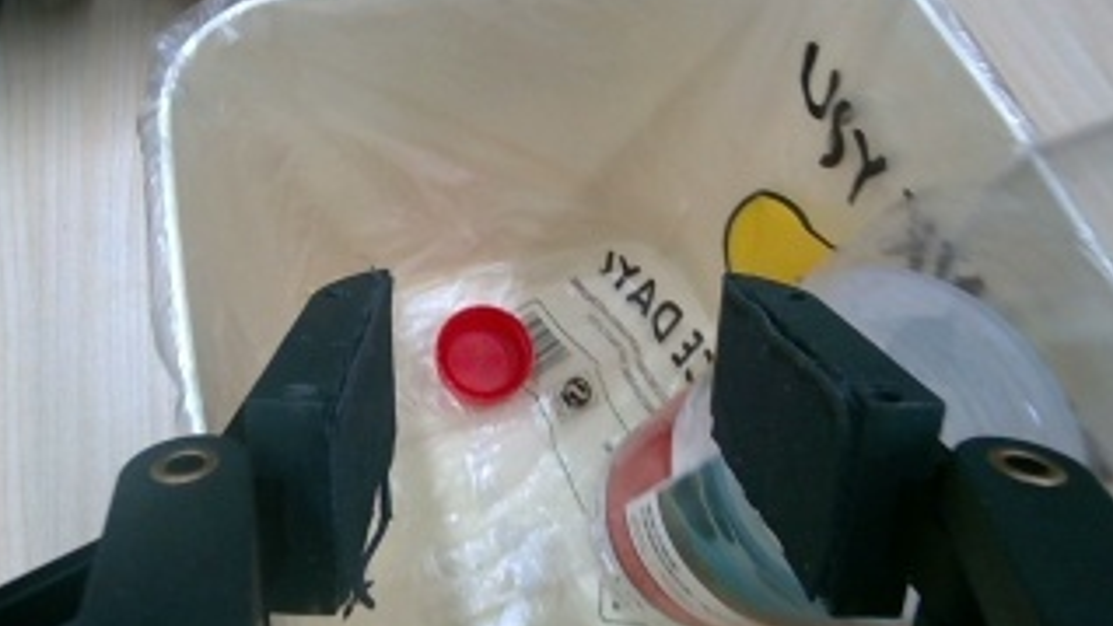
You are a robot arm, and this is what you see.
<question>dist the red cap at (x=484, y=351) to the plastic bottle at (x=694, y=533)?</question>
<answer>Approximately 116 millimeters.</answer>
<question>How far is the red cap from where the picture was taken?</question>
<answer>Approximately 258 millimeters.</answer>
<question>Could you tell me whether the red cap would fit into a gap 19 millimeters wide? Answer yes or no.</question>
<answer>No.</answer>
